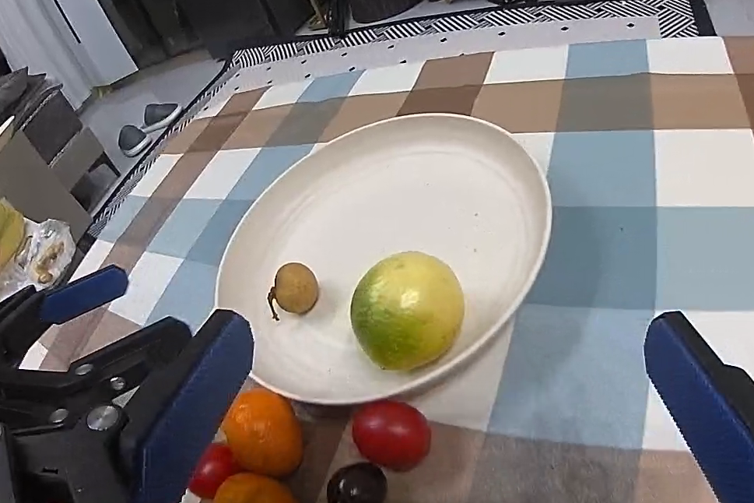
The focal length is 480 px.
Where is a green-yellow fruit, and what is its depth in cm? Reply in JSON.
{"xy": [408, 310], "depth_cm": 18.7}
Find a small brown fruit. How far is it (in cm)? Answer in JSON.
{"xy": [296, 286], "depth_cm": 24.2}
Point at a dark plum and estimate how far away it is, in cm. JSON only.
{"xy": [357, 489], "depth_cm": 15.4}
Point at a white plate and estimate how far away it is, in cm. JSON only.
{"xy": [450, 176], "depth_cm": 29.8}
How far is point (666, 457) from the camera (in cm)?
15.0
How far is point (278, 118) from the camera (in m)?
0.444
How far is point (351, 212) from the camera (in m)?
0.303
